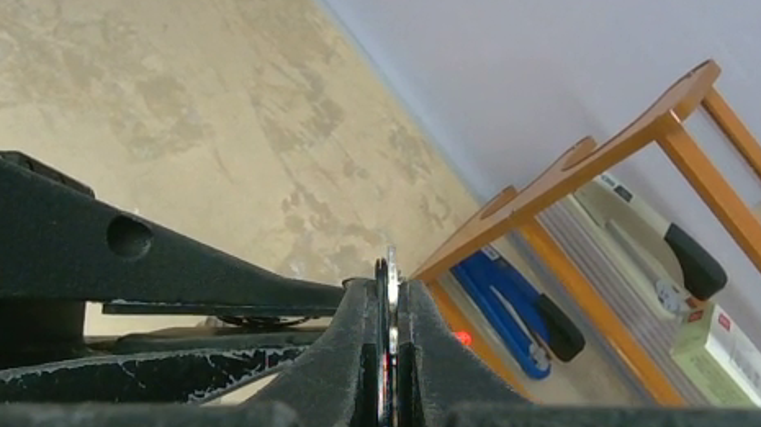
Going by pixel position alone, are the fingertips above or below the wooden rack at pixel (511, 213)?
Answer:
Below.
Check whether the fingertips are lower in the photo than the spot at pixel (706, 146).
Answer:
Yes.
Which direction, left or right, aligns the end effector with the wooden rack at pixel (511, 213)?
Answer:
Right.
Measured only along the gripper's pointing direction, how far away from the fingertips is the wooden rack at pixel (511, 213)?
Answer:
233 mm.
